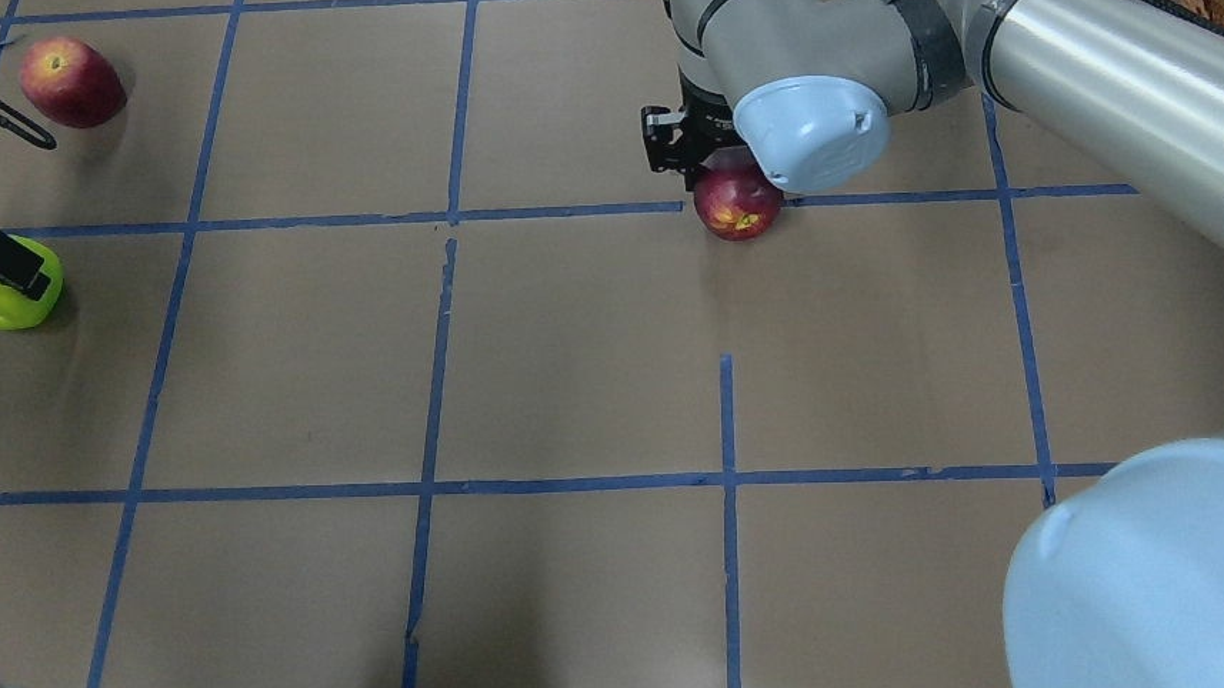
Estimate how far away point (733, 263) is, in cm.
86.3
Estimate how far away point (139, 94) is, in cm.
96.5
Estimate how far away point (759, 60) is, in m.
0.542
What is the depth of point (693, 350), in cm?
83.2
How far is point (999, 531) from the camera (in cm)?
75.9
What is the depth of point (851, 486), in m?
0.775
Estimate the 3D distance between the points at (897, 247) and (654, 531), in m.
0.313
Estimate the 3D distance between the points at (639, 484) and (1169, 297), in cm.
46.3
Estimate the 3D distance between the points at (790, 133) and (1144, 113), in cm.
17.5
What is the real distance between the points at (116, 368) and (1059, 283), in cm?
80.5
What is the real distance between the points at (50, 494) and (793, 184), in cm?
67.9
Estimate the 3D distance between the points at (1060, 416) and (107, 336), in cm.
80.6
